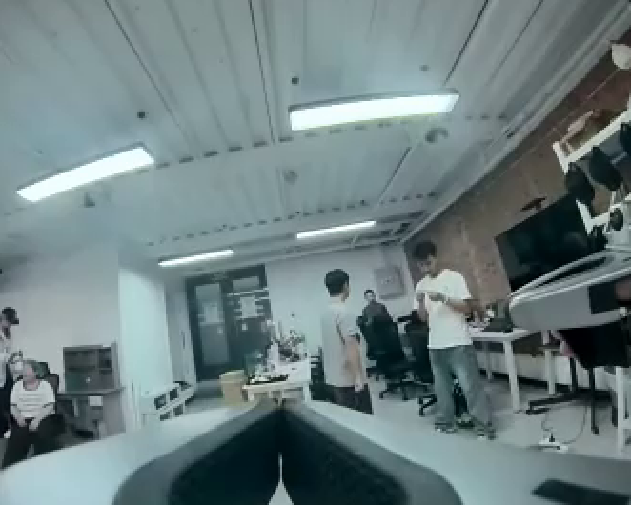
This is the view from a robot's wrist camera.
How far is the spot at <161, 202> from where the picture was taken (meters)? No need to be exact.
3.16 m
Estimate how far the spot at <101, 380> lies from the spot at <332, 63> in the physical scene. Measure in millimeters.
4384 mm
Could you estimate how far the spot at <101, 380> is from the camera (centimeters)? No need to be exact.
302 cm
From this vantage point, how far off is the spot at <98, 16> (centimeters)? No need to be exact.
103 cm
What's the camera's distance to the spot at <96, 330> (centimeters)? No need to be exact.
321 cm
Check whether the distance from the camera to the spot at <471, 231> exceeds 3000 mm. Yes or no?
yes
